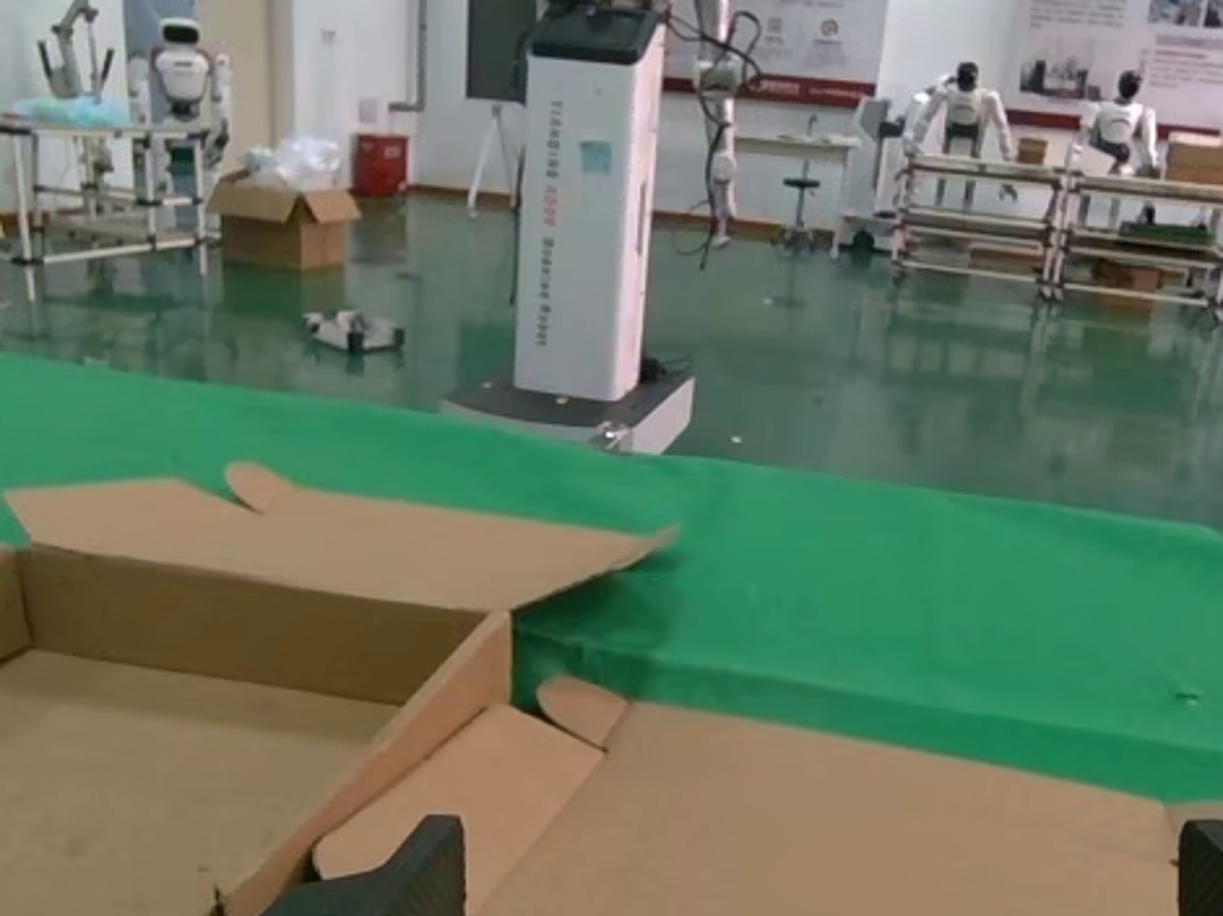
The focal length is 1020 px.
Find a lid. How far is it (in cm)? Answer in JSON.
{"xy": [297, 537], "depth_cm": 60.3}
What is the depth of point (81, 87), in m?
5.161
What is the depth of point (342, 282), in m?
4.854
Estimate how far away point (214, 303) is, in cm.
427.3
